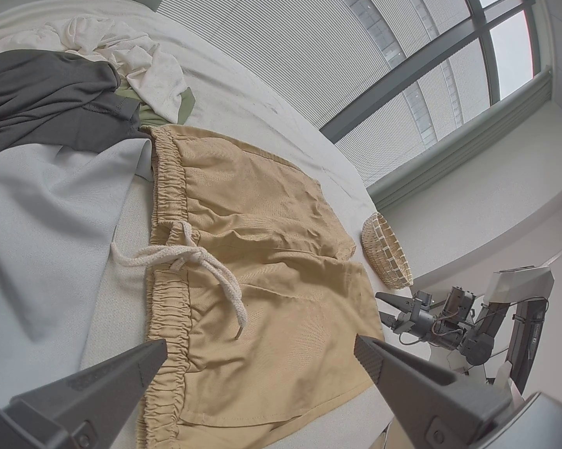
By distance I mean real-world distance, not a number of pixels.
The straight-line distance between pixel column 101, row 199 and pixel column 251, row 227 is 15.5 centimeters.
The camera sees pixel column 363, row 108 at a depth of 126.2 centimeters.
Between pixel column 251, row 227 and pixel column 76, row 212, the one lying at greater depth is pixel column 251, row 227.
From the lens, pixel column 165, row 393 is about 8.7 centimeters away.
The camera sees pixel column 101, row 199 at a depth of 13.0 centimeters.
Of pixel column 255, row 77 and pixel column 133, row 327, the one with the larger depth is pixel column 255, row 77.
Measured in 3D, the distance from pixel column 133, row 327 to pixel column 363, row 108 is 160.3 centimeters.
